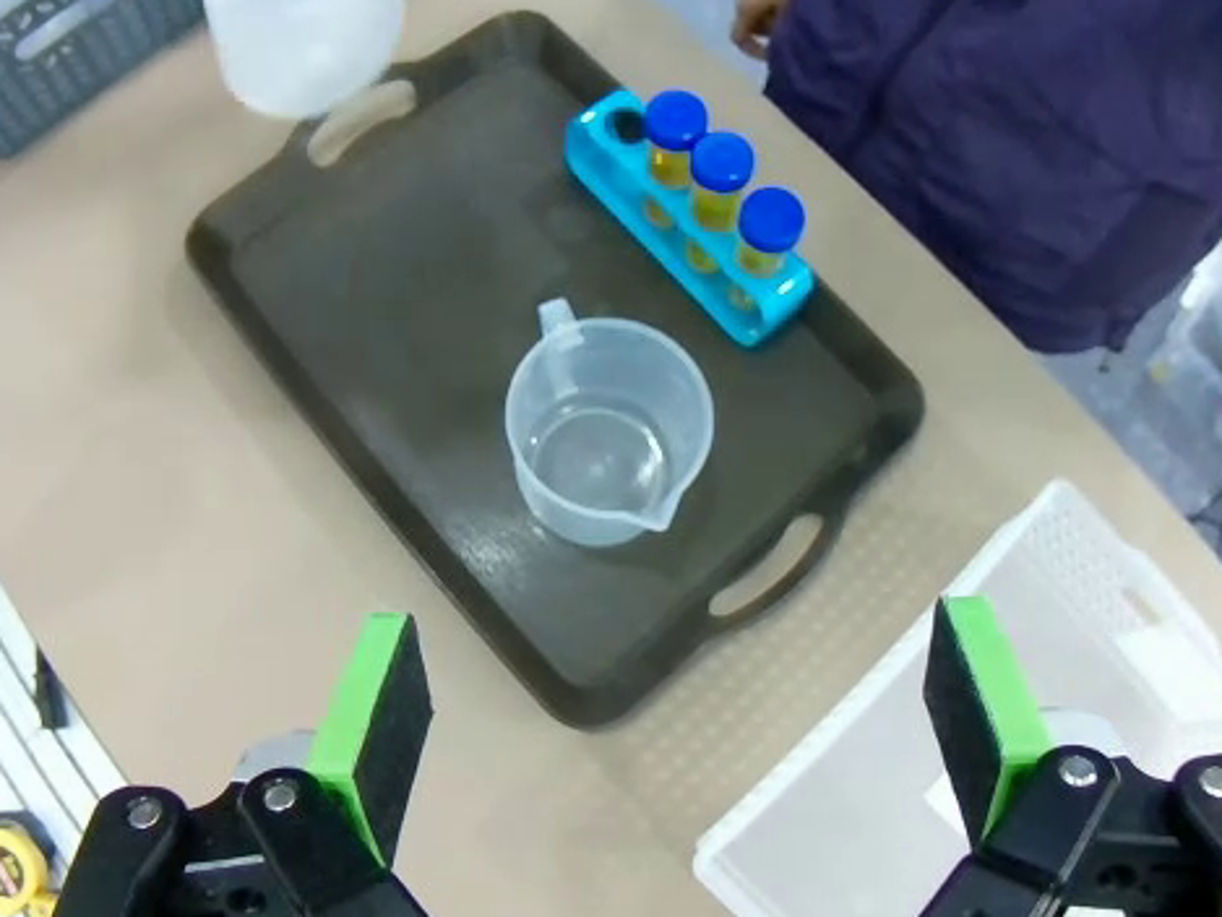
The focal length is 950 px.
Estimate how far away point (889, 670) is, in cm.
45.2
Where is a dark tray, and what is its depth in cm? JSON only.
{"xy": [386, 274], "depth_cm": 56.3}
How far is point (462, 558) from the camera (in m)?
0.508
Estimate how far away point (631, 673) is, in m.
0.495
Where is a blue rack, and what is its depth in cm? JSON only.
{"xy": [613, 165], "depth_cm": 55.4}
